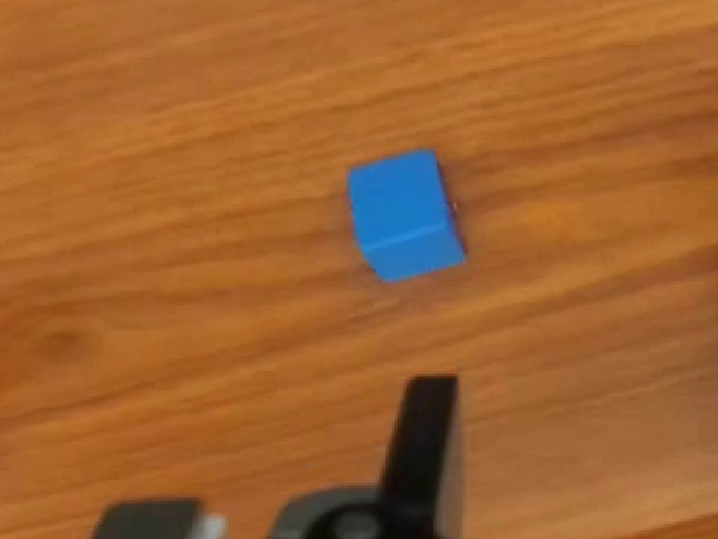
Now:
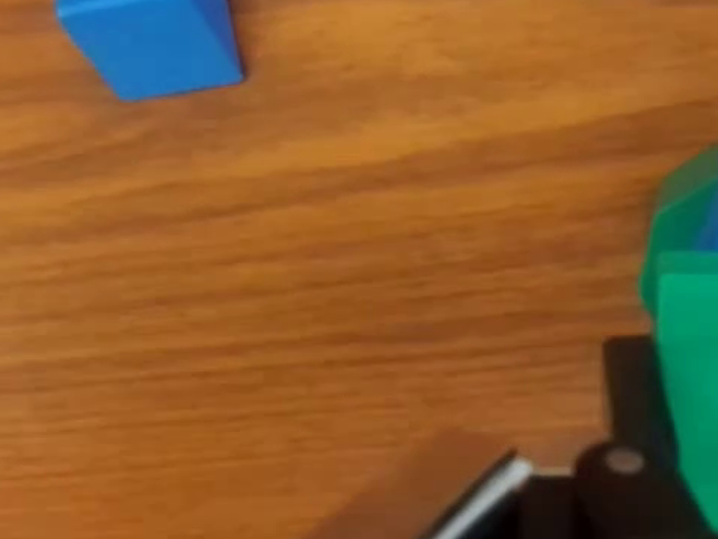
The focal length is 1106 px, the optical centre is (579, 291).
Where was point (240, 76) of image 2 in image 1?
[464, 257]
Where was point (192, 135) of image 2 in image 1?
[434, 297]
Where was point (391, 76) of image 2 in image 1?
[561, 243]
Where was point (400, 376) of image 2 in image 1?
[583, 422]
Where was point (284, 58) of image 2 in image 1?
[490, 241]
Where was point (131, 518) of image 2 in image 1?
hidden
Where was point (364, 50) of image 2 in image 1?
[542, 230]
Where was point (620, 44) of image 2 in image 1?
[705, 205]
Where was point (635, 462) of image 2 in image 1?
on the gripper
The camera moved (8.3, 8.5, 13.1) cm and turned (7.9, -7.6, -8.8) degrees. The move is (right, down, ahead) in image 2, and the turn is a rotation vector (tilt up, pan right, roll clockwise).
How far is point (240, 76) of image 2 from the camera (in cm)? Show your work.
Same point in image 1: (464, 257)
Lens distortion: small
Corrected for the turn = (464, 257) rotated by (-7.9, 7.6, 8.8) degrees = (605, 403)
Shift in x = 605 − 240 = 365 px
Pixels from centre = 605 − 579 = 26 px
Depth = (focal length × move right − pixels from centre × move ahead) / shift = (1106 × 8.3 − 26 × 13.1) / 365 = (9179.8 − 340.6) / 365 = 8839.2 / 365 = 24.2 cm
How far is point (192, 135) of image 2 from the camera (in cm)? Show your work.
Same point in image 1: (434, 297)
Lens distortion: small
Corrected for the turn = (434, 297) rotated by (-7.9, 7.6, 8.8) degrees = (570, 438)
Shift in x = 570 − 192 = 378 px
Pixels from centre = 570 − 579 = -9 px
Depth = (focal length × move right − pixels from centre × move ahead) / shift = (1106 × 8.3 − (-9) × 13.1) / 378 = (9179.8 − (-117.9)) / 378 = 9297.7 / 378 = 24.6 cm
